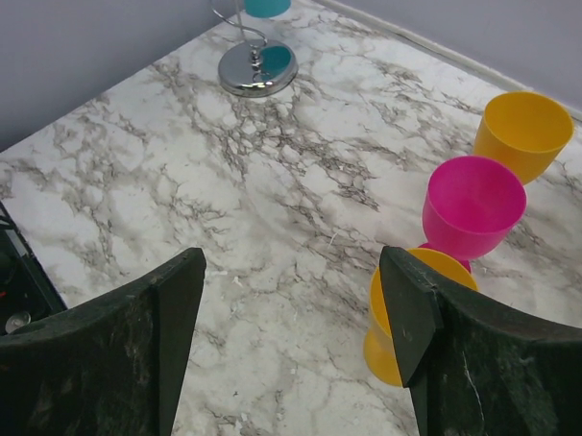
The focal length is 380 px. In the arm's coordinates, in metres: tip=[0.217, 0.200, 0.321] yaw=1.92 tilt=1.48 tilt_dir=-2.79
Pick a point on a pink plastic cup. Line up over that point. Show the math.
Pink plastic cup: at (476, 200)
Where the gripper would land: (323, 386)
Gap right in the image ~ 0.165 m
Gap up in the image ~ 0.147 m
Image right, in the arm's axes = (cos(yaw), sin(yaw)) = (cos(1.92), sin(1.92)) = (-0.342, 0.940)
Image up, in the arm's axes = (-sin(yaw), cos(yaw)) = (-0.940, -0.342)
Move = gap right * image right + gap up * image up = 0.165 * (-0.342, 0.940) + 0.147 * (-0.940, -0.342) = (-0.195, 0.105) m
New position = tip + move = (0.217, 0.200) + (-0.195, 0.105) = (0.022, 0.305) m
Distance to move = sqrt((-0.195)**2 + 0.105**2) = 0.221 m
Lined up before moving (within 0.02 m)? 0.221 >= 0.02, so no
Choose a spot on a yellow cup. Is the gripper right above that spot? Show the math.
Yellow cup: at (525, 129)
Where the gripper would land: (323, 386)
Gap right in the image ~ 0.231 m
Gap up in the image ~ 0.223 m
Image right, in the arm's axes = (cos(yaw), sin(yaw)) = (cos(1.92), sin(1.92)) = (-0.342, 0.940)
Image up, in the arm's axes = (-sin(yaw), cos(yaw)) = (-0.940, -0.342)
Move = gap right * image right + gap up * image up = 0.231 * (-0.342, 0.940) + 0.223 * (-0.940, -0.342) = (-0.289, 0.141) m
New position = tip + move = (0.217, 0.200) + (-0.289, 0.141) = (-0.072, 0.341) m
Distance to move = sqrt((-0.289)**2 + 0.141**2) = 0.322 m
Lined up (within 0.02 m)? 0.322 >= 0.02, so no
